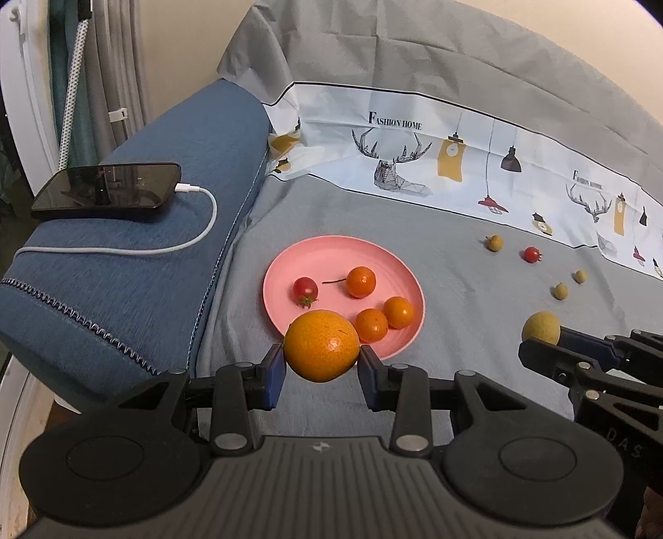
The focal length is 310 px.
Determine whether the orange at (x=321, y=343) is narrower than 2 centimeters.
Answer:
No.
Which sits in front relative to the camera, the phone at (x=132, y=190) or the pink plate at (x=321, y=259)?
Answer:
The phone.
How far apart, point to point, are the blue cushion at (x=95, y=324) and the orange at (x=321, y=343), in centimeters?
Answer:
16.2 centimeters.
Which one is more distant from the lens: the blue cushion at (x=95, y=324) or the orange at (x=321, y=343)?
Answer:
The blue cushion.
